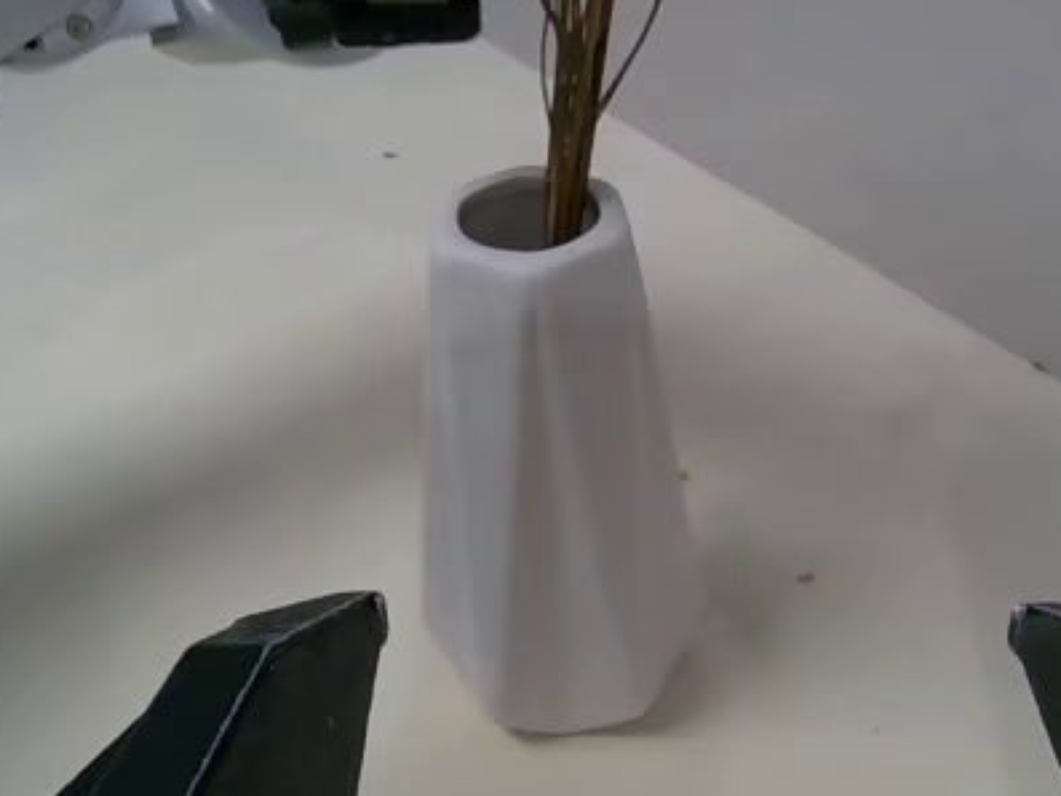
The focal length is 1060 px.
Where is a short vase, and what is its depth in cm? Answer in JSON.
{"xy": [557, 468], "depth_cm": 23.5}
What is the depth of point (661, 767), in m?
0.291
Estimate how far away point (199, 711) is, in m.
0.071
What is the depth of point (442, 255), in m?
0.214
